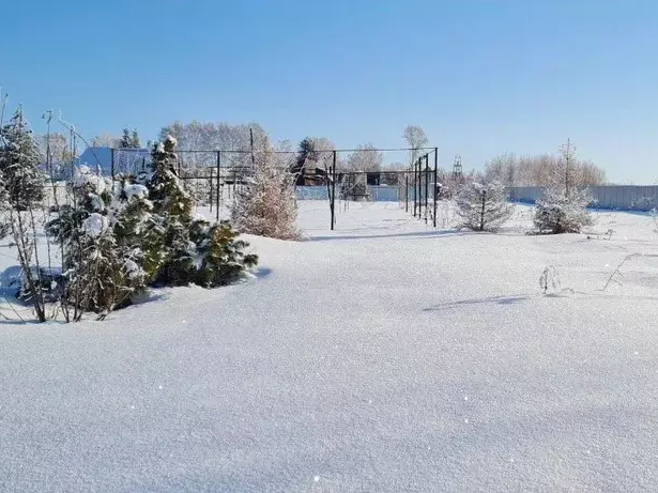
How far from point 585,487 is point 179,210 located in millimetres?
5017

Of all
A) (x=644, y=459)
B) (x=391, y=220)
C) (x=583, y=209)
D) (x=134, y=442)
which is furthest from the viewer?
(x=391, y=220)

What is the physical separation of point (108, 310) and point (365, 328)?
2.02 meters

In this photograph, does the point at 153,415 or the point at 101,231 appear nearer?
the point at 153,415

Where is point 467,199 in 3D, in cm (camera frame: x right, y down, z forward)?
(309, -106, 1387)

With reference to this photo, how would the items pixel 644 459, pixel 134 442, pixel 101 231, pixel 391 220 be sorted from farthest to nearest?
pixel 391 220 → pixel 101 231 → pixel 134 442 → pixel 644 459

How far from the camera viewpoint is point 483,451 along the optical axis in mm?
2277

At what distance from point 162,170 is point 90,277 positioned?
1.90 metres

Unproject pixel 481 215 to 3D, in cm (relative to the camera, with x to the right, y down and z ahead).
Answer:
(337, -69, 1361)

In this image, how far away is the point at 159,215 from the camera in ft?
19.1

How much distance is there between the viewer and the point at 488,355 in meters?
3.43

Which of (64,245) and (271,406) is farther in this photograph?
(64,245)

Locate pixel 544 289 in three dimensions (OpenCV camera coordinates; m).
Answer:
(1.80, 0.36, 5.09)

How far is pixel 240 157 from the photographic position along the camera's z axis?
71.6 ft

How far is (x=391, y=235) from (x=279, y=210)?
7.65 feet

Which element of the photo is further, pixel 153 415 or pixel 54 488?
pixel 153 415

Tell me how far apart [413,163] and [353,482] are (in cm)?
2115

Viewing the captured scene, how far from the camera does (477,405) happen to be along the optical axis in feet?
8.89

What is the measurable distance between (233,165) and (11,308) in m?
13.6

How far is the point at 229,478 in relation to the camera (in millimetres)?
2204

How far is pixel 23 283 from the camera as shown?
5.20 metres

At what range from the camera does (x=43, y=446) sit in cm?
254

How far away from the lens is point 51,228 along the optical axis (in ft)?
17.6
